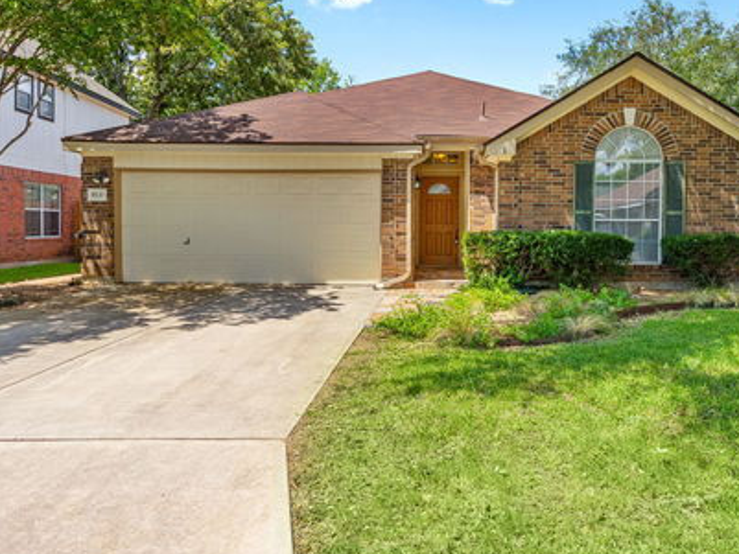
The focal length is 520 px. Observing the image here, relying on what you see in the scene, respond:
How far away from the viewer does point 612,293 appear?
8.20 metres

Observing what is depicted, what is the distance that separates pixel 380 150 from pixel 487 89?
570 centimetres

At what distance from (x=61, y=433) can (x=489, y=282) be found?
681cm

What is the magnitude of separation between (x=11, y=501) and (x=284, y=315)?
5.05 m

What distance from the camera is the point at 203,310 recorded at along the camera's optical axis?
881 cm

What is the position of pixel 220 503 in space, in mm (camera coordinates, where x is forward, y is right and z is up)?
(2990, -759, -1186)

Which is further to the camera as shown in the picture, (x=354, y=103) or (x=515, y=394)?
(x=354, y=103)

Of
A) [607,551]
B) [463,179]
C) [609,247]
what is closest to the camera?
[607,551]

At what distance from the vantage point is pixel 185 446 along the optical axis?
3.73 metres

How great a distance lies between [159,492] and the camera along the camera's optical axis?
3.16 meters

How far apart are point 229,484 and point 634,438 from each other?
2486 millimetres

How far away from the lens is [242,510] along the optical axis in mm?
2900

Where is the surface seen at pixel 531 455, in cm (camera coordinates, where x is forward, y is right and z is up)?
(314, 100, -108)

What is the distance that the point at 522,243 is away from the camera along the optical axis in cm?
910

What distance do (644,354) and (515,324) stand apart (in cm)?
186

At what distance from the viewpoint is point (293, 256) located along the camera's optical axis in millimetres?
11444

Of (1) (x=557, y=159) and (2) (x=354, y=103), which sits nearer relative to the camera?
(1) (x=557, y=159)

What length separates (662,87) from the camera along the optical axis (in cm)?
911

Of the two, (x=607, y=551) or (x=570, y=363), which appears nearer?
(x=607, y=551)

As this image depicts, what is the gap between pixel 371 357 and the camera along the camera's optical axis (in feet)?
18.3

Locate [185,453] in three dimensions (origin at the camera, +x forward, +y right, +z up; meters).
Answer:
(3.62, -1.14, -1.12)

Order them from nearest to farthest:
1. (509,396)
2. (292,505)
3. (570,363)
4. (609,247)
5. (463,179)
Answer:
(292,505), (509,396), (570,363), (609,247), (463,179)

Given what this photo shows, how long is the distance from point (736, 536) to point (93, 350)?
6337 millimetres
